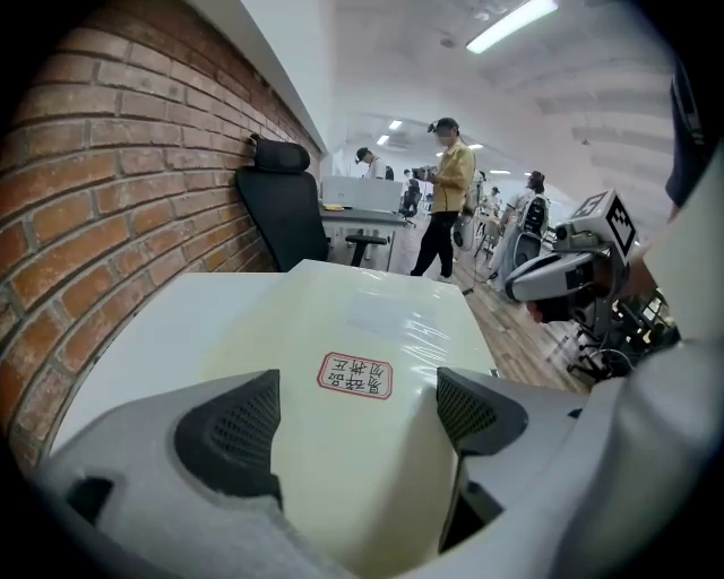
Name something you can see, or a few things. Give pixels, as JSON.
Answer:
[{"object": "red-bordered label", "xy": [356, 374]}]

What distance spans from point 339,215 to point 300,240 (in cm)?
40.0

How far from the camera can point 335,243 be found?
2774mm

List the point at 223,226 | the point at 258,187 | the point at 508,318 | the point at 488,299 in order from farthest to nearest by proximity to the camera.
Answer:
the point at 488,299
the point at 508,318
the point at 258,187
the point at 223,226

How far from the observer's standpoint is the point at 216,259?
443mm

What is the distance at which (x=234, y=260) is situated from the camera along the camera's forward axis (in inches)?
21.37

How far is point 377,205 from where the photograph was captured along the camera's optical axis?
4.272ft

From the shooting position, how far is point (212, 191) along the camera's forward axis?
373 mm

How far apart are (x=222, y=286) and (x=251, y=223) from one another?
0.487 metres

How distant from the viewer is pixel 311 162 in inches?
66.31

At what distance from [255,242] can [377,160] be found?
239.0 cm

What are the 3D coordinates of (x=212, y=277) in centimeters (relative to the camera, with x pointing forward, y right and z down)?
(31.0, -32.9, -2.7)

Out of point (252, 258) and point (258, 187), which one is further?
point (252, 258)

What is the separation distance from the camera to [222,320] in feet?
0.731

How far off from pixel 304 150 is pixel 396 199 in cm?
80.3

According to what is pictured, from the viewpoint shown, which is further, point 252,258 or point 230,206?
point 252,258

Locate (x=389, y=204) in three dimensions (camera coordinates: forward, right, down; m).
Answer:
(1.292, 0.235, -0.697)

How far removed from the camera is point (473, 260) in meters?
2.831
